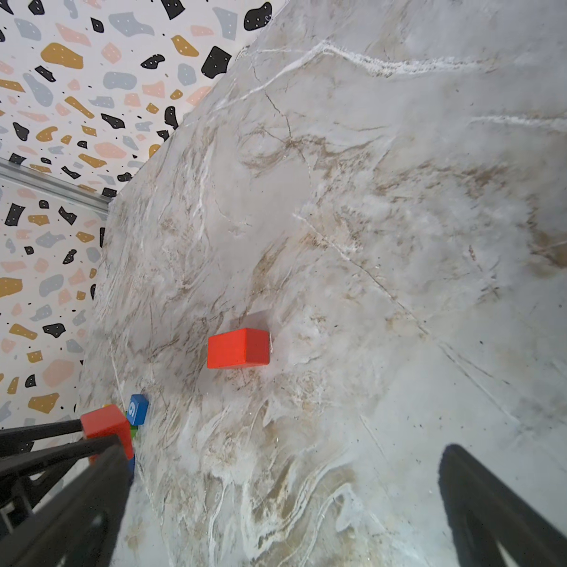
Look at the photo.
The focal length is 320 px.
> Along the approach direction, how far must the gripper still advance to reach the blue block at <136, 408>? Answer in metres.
0.257 m forward.
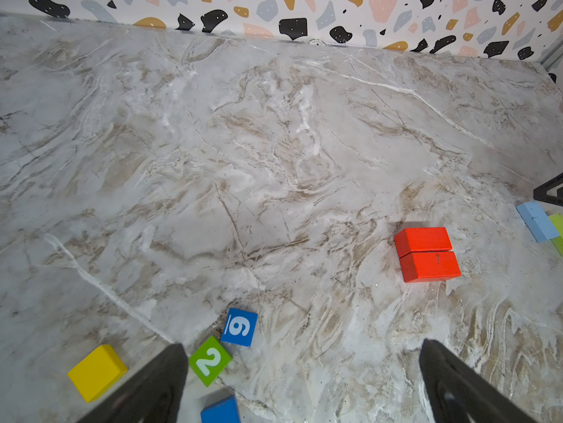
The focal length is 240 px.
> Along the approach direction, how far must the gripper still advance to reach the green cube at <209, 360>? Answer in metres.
0.087 m forward.
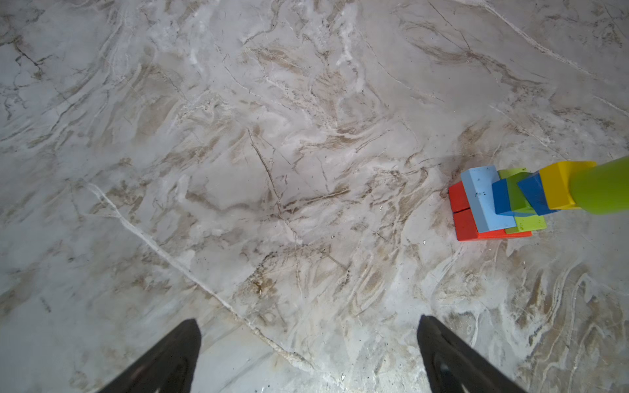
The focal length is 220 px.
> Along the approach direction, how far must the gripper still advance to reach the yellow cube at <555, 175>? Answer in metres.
0.092 m forward.
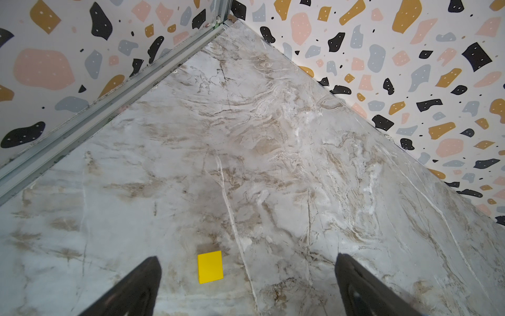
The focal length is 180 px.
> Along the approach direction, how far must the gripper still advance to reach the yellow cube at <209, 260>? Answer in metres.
0.091 m forward.
